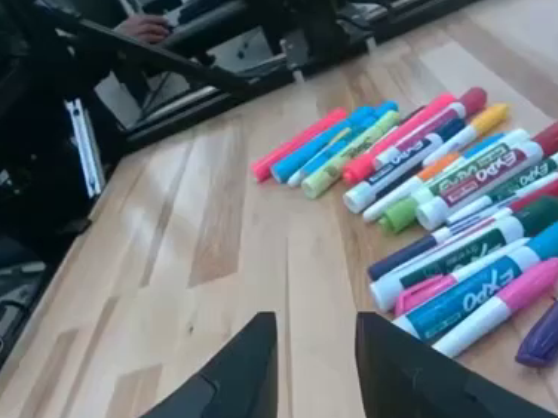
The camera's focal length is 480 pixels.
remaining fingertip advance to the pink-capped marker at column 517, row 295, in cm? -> 12.3 centimeters
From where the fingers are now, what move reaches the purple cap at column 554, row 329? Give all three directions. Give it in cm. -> right by 11.9 centimeters; down by 5.8 centimeters; forward by 9.7 centimeters
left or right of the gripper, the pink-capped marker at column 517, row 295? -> right
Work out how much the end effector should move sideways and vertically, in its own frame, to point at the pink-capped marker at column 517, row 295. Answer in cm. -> right by 11.4 centimeters; down by 5.4 centimeters
